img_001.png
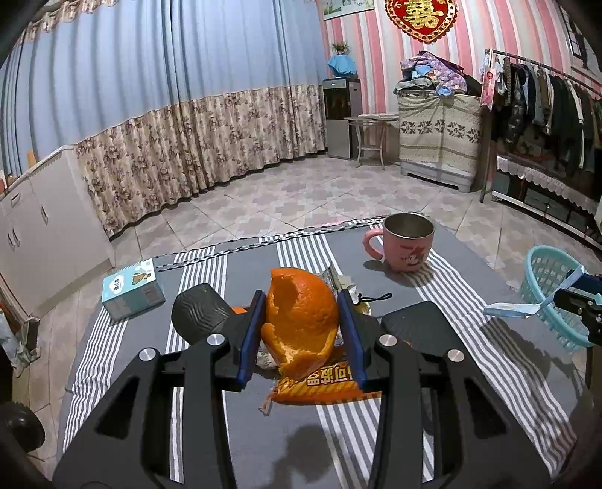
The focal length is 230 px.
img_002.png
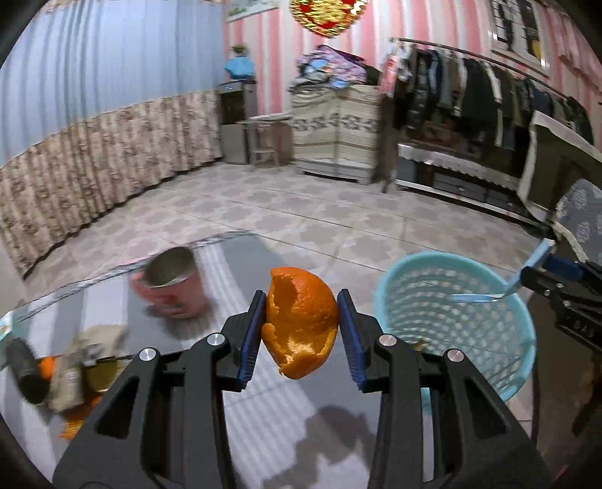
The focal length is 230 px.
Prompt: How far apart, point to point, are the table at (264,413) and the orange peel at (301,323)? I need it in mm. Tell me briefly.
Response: Best guess: 136 millimetres.

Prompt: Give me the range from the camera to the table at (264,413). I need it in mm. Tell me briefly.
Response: 161 millimetres from the camera.

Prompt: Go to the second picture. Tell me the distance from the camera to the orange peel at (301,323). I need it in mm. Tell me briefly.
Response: 98 millimetres from the camera.

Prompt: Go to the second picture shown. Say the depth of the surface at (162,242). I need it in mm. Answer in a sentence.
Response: Its depth is about 1247 millimetres.

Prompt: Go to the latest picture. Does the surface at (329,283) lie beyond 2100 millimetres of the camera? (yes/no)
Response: no

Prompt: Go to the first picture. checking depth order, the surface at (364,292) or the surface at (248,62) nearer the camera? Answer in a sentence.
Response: The surface at (364,292) is nearer.

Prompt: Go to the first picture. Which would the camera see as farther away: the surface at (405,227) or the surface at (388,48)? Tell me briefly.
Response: The surface at (388,48), by depth.

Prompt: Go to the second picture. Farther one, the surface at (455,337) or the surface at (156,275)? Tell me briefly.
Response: Looks like the surface at (455,337).

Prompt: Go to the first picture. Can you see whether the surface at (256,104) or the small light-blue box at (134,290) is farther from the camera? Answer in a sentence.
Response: The surface at (256,104) is the more distant one.

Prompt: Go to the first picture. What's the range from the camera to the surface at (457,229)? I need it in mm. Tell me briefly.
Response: Around 1216 millimetres.

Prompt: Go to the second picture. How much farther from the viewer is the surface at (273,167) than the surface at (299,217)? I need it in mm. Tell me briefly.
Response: About 944 millimetres further away.

